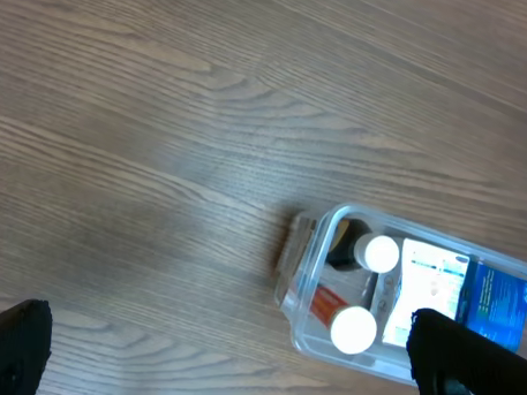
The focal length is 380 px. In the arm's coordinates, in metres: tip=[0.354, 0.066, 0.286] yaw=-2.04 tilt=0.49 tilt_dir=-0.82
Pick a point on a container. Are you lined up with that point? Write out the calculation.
Container: at (302, 273)
Where the gripper would land: (175, 221)
Gap right in the image ≈ 0.109 m
Gap up in the image ≈ -0.041 m
Image right, in the arm's axes = (cos(yaw), sin(yaw)) = (cos(-2.04), sin(-2.04)) = (-0.452, -0.892)
Image up, in the arm's axes = (-sin(yaw), cos(yaw)) = (0.892, -0.452)
Move = gap right × image right + gap up × image up = 0.109 × (-0.452, -0.892) + (-0.041) × (0.892, -0.452) = (-0.086, -0.079) m
Target = tip + move = (0.354, 0.066) + (-0.086, -0.079) = (0.268, -0.013) m
Distance to move = √((-0.086)² + (-0.079)²) = 0.117 m
Lined up (within 0.02 m)? 0.117 ≥ 0.02, so no
